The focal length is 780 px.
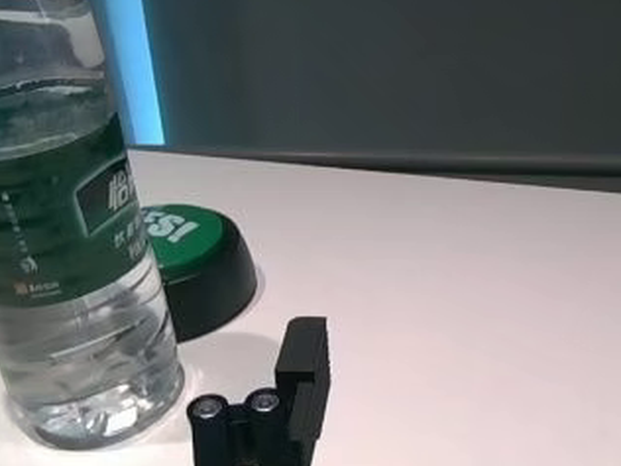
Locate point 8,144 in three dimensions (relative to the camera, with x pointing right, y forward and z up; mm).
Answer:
(-89, 251, 26)

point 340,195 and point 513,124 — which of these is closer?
point 340,195

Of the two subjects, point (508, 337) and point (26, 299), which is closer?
point (26, 299)

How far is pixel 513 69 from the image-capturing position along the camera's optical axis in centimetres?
79.3

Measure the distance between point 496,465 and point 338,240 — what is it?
18.4 cm

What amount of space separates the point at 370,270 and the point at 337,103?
49.3 cm

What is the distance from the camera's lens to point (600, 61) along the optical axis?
0.762 meters

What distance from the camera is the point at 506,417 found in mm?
300

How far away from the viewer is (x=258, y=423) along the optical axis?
14.4 centimetres

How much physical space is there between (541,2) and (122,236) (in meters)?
0.595

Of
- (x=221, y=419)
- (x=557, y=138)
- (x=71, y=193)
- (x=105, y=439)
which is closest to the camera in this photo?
(x=221, y=419)

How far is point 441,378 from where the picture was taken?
0.325 meters

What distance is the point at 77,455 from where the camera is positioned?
31.1 centimetres

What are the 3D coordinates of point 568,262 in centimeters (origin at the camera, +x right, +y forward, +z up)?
(13.6, 39.5, -1.6)

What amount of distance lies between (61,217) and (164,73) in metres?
0.690

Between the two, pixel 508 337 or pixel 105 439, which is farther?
pixel 508 337

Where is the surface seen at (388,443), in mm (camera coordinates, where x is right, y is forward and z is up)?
(30, 295, -81)

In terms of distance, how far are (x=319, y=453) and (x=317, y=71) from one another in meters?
0.617

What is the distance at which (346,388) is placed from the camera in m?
0.327

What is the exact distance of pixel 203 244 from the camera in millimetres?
371

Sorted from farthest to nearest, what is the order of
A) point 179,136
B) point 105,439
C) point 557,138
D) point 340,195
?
point 179,136 → point 557,138 → point 340,195 → point 105,439

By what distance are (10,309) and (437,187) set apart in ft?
0.909

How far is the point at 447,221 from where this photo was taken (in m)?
0.446
